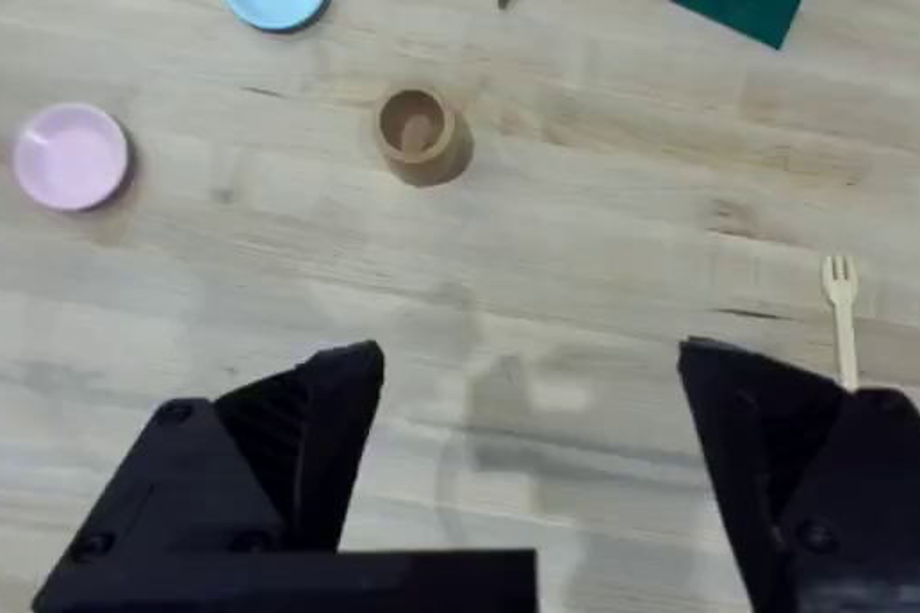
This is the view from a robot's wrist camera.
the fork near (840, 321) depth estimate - 49.2 cm.
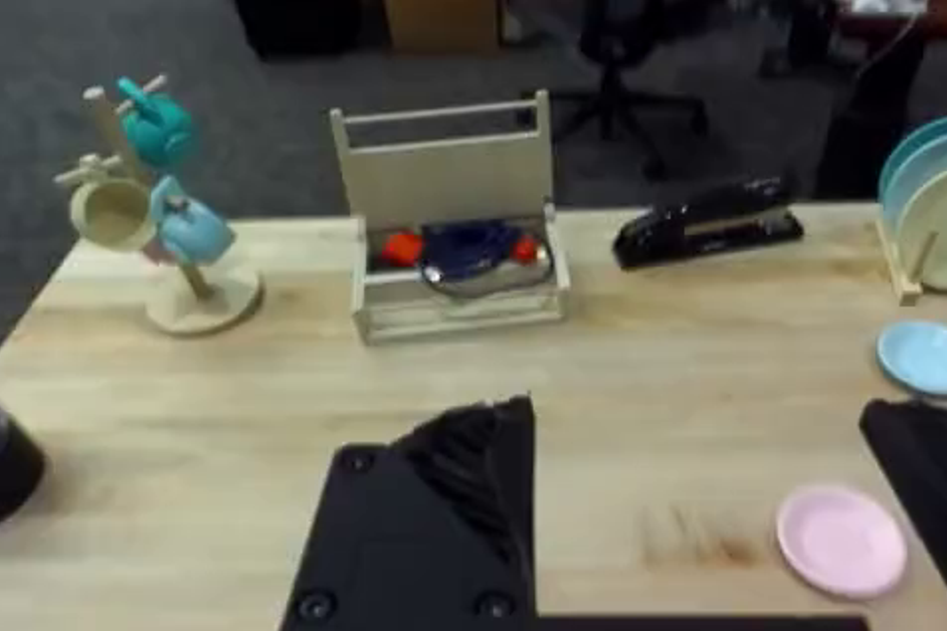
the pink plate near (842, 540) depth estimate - 47.6 cm.
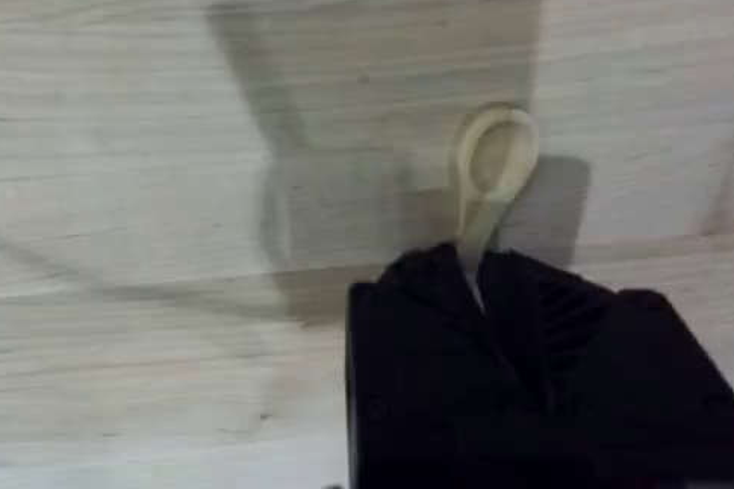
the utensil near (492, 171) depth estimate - 18.3 cm.
